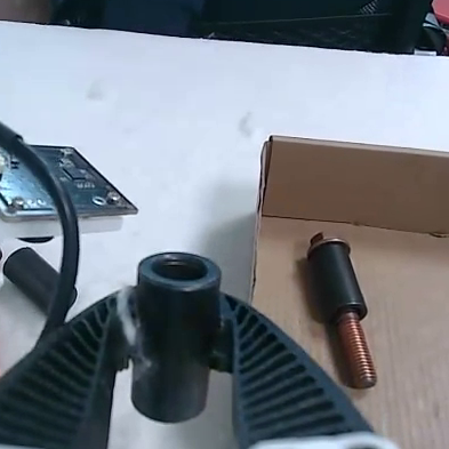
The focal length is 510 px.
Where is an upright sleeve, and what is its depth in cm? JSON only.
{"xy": [178, 288], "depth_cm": 11.2}
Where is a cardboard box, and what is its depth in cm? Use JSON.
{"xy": [410, 192], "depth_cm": 30.3}
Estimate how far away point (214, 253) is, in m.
0.32
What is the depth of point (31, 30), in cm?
51.4
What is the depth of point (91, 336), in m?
0.11
